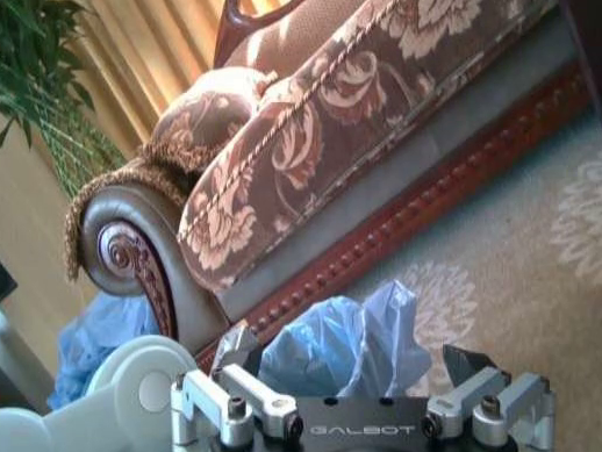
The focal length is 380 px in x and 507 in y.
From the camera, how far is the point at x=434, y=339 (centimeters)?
73.4 centimeters
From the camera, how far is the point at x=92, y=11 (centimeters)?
247.9 centimeters
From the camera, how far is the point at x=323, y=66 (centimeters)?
81.1 centimeters
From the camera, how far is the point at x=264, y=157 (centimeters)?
87.2 centimeters
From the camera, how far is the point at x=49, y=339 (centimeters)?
229.6 centimeters
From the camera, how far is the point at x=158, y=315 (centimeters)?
112.2 centimeters
